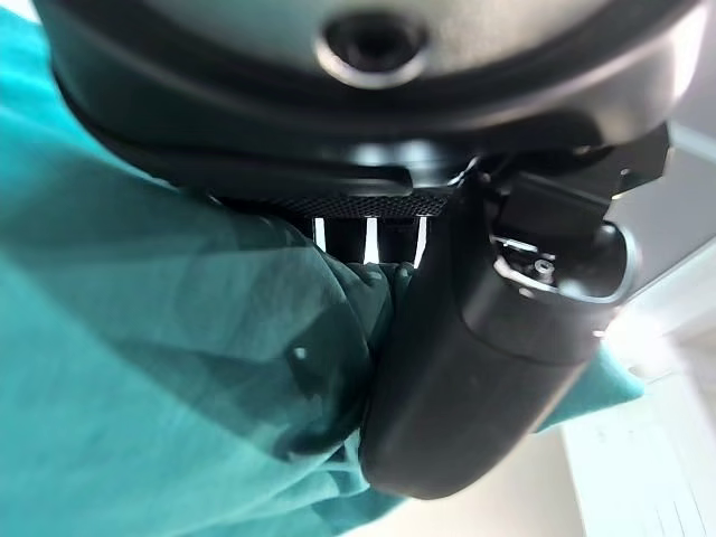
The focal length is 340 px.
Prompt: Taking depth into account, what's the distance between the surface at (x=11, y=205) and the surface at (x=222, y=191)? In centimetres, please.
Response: 3.3 cm

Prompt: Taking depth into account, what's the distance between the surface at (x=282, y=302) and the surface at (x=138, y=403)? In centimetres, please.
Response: 3.4 cm

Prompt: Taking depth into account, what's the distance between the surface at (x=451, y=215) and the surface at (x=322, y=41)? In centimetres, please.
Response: 3.6 cm

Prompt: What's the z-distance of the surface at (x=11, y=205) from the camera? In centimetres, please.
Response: 5.6 cm

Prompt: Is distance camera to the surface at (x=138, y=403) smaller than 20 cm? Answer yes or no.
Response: yes

